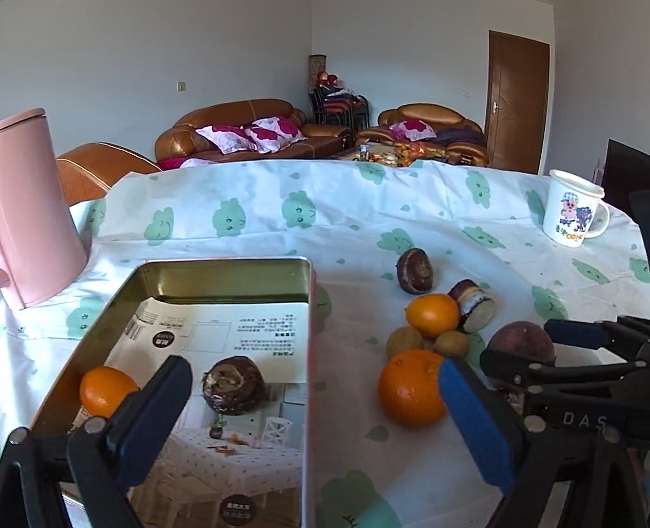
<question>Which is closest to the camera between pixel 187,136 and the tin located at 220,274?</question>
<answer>Should be the tin located at 220,274.</answer>
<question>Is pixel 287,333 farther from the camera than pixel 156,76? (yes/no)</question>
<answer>no</answer>
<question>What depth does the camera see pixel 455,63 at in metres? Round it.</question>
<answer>About 3.3 meters.</answer>
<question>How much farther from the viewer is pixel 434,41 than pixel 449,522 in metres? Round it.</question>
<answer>About 3.2 meters.</answer>
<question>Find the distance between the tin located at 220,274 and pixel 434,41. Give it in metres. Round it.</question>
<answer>Close to 4.6 meters.</answer>
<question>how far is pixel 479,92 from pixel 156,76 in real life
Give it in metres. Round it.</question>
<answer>Approximately 3.8 meters.</answer>
